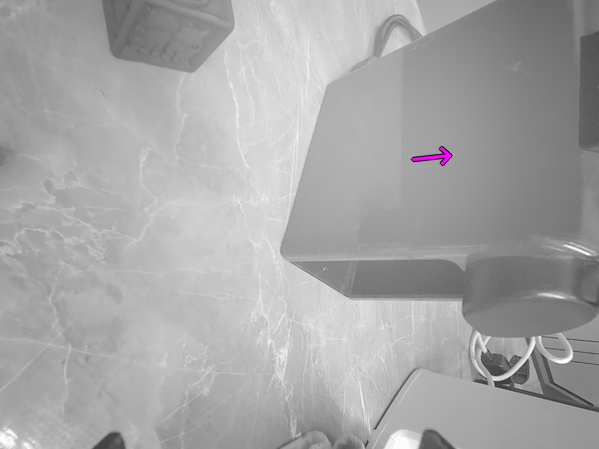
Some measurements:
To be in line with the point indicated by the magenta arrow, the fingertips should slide 10.7 cm to the right.
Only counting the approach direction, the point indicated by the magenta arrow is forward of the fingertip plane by 14.3 cm.
